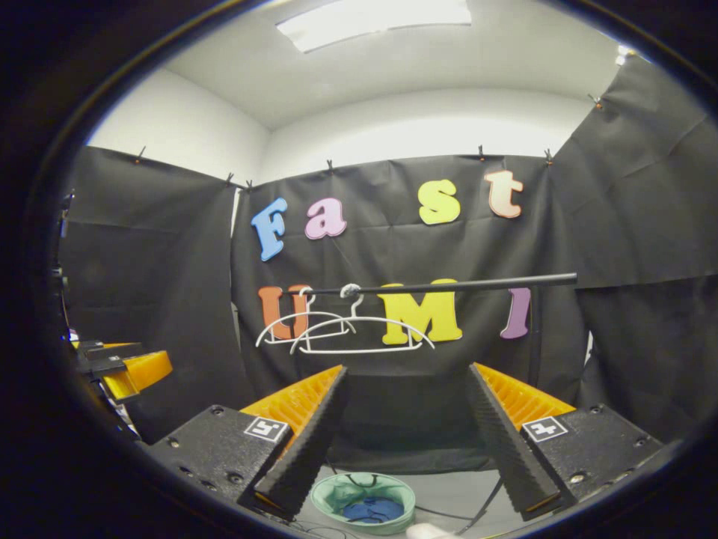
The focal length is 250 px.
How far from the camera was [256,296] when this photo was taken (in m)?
1.226

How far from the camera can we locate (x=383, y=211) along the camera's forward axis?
1112 millimetres

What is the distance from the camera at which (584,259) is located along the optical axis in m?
0.697

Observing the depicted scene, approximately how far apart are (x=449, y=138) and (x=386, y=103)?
751 millimetres

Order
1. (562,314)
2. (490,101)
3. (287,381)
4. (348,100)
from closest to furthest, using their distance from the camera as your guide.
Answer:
(562,314) < (287,381) < (490,101) < (348,100)

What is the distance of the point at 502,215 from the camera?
3.167ft

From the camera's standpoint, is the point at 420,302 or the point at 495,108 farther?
the point at 495,108

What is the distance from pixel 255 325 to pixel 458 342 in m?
1.041

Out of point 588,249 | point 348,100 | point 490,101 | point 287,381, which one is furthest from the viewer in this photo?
point 348,100

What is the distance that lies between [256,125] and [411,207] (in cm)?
196.2

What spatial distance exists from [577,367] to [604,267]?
581 mm

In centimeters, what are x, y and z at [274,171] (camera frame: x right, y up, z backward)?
(-75.8, 92.4, -181.3)

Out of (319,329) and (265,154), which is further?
(265,154)

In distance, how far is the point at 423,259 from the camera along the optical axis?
102.4cm

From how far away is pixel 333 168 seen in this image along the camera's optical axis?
1211 mm

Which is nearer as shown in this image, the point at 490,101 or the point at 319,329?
the point at 319,329

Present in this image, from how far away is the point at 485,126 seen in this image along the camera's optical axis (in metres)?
1.306

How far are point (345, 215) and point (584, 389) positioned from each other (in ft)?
5.082

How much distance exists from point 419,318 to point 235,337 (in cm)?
98.0

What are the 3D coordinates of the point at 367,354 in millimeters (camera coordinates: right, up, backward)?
(26, -422, -1002)

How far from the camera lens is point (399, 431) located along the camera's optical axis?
888mm

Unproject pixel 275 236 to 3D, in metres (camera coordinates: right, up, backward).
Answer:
(-0.444, 0.191, -1.209)

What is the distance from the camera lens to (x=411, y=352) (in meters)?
0.963
